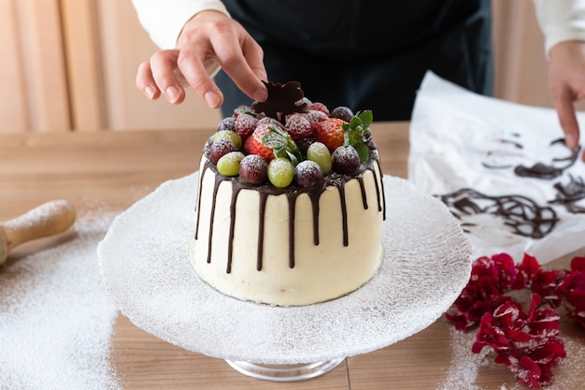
The estimated depth of the green mint sprig at pixel (359, 133) from the camera is 92.5 cm.
The point at (309, 249) appears at a camera distance of 92.3 cm.
From the lens, the cake is about 89.9 cm away.
The segment joining the red strawberry at pixel (257, 142) and the point at (309, 249) has a length of 10.1 cm.
